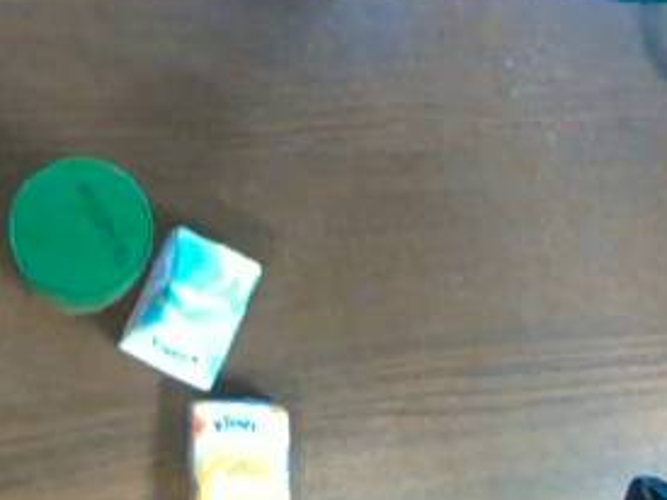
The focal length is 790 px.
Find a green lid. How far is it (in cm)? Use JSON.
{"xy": [81, 224], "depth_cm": 36.3}
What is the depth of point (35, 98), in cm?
45.1
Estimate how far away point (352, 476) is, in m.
0.454
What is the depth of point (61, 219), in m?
0.361
